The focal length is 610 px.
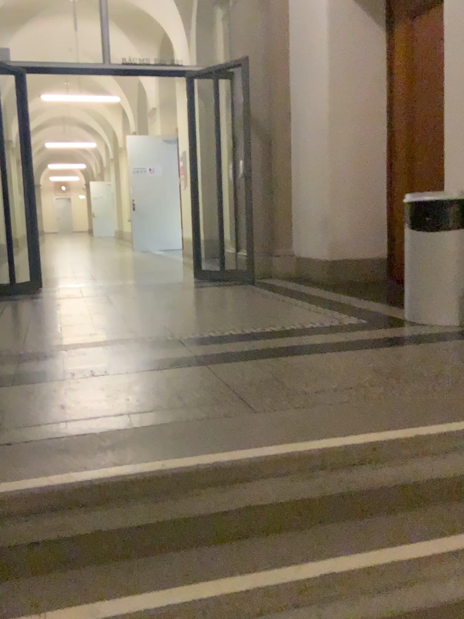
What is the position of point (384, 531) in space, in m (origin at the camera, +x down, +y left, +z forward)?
(0.54, -0.37, 1.54)

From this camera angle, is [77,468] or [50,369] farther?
[50,369]

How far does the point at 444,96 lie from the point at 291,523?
9.63ft

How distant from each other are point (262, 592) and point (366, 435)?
552mm

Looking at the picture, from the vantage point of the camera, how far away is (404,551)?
145 centimetres

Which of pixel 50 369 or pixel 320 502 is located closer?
pixel 320 502

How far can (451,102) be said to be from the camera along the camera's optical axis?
361 cm

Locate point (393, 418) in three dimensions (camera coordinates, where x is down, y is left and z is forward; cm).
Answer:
(33, -49, 190)

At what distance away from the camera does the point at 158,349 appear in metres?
2.94

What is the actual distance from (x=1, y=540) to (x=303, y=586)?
732 mm

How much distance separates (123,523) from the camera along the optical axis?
1586 mm

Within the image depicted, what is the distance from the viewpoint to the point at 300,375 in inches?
95.1

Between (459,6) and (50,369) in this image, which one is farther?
(459,6)

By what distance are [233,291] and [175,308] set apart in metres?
0.83

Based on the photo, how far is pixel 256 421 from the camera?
1894 mm

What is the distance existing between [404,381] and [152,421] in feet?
3.17

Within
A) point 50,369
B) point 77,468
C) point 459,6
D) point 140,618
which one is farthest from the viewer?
point 459,6

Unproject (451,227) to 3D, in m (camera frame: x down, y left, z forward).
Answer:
(-0.44, -1.16, 3.27)

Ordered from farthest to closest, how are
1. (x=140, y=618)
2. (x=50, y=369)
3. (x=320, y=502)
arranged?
(x=50, y=369)
(x=320, y=502)
(x=140, y=618)

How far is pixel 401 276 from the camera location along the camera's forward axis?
11.6ft

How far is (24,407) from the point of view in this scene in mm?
2101

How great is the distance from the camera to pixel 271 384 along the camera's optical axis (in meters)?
2.31

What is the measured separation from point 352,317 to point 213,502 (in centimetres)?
211
